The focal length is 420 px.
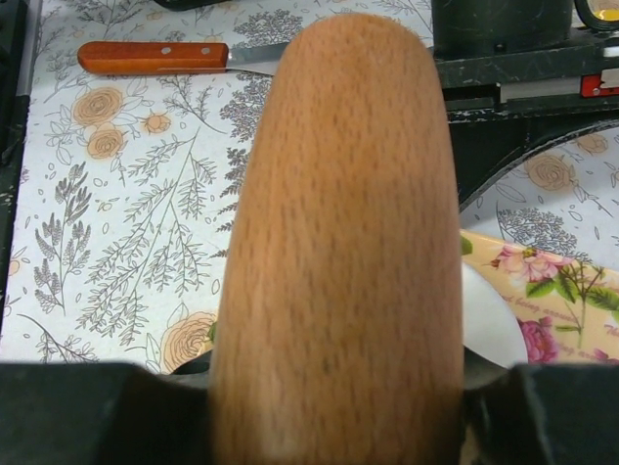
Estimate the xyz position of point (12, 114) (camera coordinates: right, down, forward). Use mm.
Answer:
(-231, -92, 348)

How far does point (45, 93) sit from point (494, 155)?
1.141ft

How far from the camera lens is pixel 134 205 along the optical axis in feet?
0.95

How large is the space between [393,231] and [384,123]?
1.6 centimetres

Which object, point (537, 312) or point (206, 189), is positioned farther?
point (206, 189)

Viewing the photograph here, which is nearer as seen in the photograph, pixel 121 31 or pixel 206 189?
pixel 206 189

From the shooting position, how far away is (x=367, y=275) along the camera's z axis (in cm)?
5.3

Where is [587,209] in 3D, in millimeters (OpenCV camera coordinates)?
(169, -14, 243)

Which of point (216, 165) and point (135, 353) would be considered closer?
point (135, 353)

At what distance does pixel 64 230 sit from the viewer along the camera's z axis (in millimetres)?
289

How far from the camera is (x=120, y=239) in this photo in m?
0.28

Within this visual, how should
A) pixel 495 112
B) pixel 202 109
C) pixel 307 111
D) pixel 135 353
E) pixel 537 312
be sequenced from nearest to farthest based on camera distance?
pixel 307 111, pixel 495 112, pixel 537 312, pixel 135 353, pixel 202 109

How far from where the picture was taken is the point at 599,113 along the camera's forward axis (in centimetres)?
16.0

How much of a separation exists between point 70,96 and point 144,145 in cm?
9.0

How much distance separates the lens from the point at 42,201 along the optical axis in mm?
304

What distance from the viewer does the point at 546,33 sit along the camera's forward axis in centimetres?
15.4

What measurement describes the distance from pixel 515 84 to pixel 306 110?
0.419ft

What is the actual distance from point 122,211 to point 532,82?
0.25 meters

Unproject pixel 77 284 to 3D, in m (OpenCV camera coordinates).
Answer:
(-0.141, 0.032, 0.269)

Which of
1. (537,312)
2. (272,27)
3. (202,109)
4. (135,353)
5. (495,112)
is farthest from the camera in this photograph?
(272,27)

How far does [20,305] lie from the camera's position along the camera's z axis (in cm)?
26.8

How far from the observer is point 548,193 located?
0.25 metres
